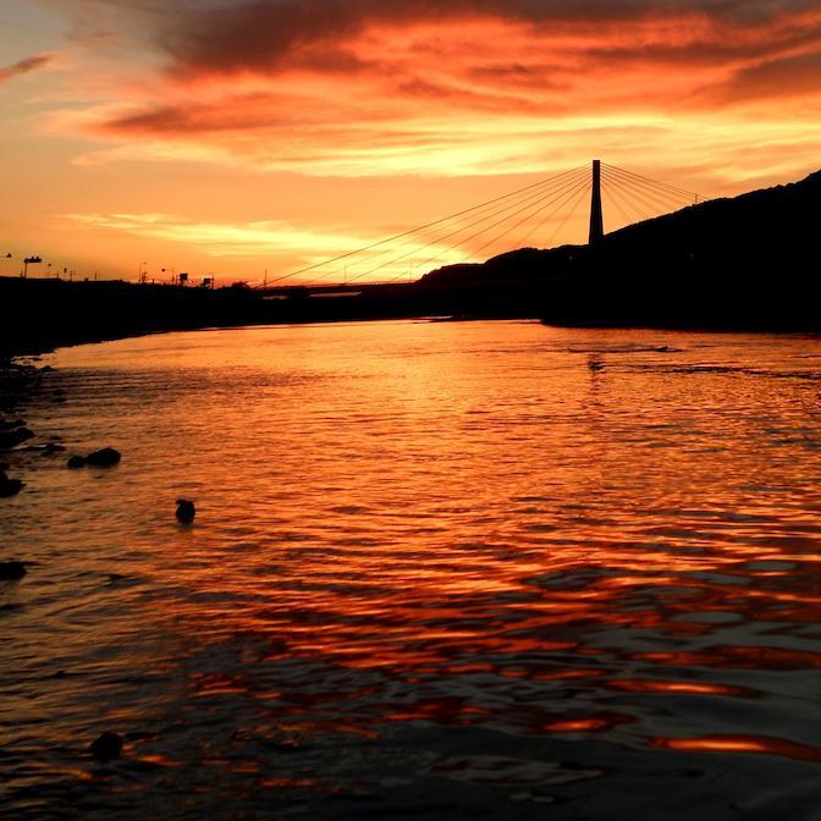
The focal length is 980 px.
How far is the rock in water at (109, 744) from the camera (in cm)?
514.1
